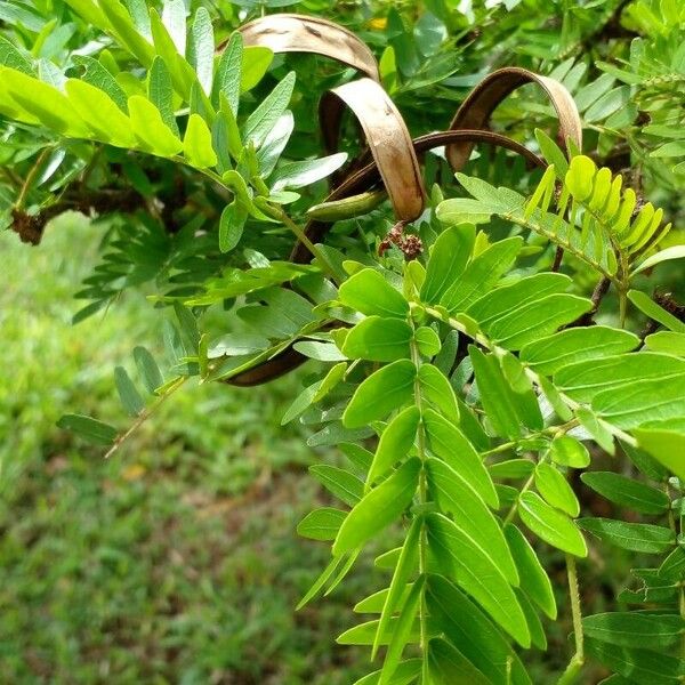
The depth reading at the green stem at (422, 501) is thirty-four centimetres.
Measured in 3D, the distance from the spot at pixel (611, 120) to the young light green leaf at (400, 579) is twenty-one centimetres.
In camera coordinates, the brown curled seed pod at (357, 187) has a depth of forty-one centimetres.
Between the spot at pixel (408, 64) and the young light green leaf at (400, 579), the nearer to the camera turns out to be the young light green leaf at (400, 579).
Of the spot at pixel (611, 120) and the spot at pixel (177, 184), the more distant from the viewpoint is the spot at pixel (177, 184).
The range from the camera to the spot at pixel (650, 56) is forty-five centimetres.
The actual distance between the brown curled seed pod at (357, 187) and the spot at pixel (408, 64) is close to ten centimetres.
